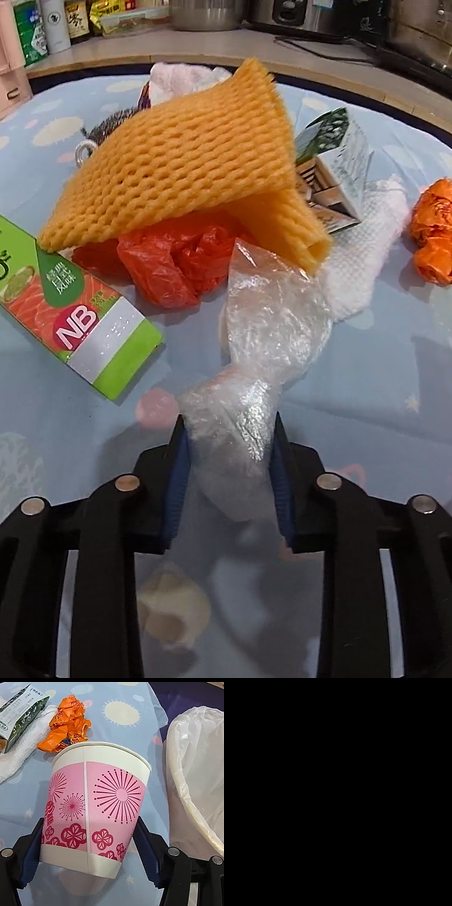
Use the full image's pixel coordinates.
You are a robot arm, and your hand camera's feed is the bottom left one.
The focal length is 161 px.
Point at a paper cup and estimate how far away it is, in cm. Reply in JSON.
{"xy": [95, 803], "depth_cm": 8.9}
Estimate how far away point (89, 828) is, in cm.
8.3
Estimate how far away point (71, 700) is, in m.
0.203
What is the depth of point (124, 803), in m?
0.094
